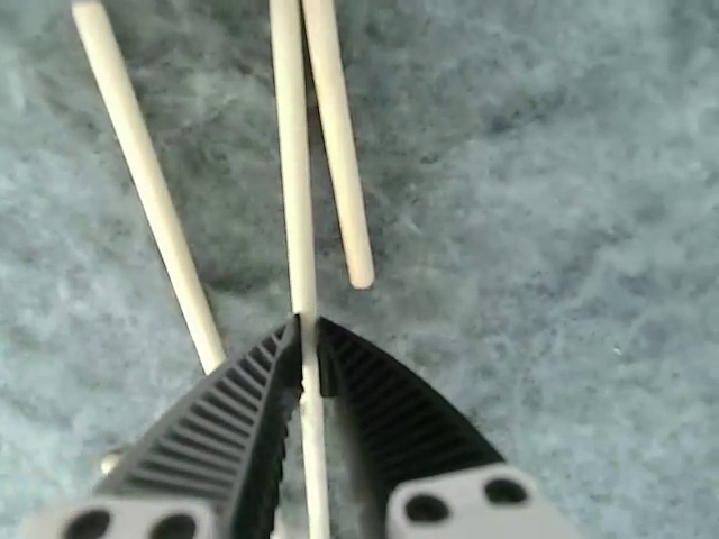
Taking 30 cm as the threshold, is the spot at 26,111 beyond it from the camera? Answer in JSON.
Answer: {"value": false}
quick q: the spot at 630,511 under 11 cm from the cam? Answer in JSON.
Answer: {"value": false}
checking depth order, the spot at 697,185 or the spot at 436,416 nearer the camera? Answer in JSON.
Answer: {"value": "spot at 436,416"}
